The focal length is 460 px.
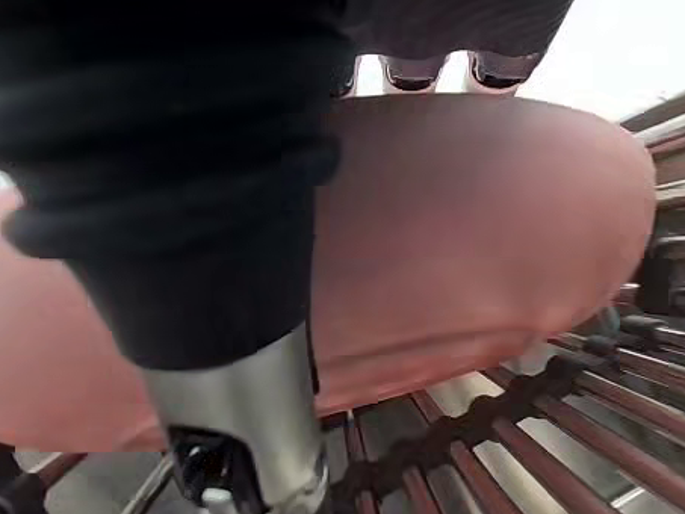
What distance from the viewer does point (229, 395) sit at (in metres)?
0.057

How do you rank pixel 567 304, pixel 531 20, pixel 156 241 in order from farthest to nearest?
1. pixel 567 304
2. pixel 531 20
3. pixel 156 241

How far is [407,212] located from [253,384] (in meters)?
0.042

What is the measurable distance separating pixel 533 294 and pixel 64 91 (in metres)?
0.088

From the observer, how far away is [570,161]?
88 mm

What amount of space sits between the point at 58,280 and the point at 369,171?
5.7 cm

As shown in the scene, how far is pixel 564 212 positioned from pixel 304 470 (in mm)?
69

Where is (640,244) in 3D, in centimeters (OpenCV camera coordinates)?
(6.8, -0.3, 10.0)

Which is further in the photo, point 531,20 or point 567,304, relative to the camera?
point 567,304

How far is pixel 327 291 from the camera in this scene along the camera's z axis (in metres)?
0.083

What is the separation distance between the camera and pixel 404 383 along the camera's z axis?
10.4cm

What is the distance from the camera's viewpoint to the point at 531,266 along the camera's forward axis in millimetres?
93

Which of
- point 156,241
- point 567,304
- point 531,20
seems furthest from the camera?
point 567,304

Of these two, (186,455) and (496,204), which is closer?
(186,455)

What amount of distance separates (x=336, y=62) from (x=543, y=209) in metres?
0.055

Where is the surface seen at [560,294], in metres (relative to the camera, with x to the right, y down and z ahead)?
(0.048, 0.008, 0.097)

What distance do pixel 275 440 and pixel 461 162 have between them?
0.185ft

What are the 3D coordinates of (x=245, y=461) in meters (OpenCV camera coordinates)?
(-0.012, 0.027, 0.060)

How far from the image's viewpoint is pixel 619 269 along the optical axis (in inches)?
3.96

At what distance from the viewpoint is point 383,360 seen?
0.092 m

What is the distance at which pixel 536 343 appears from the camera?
107mm

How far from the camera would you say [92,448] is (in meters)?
0.093
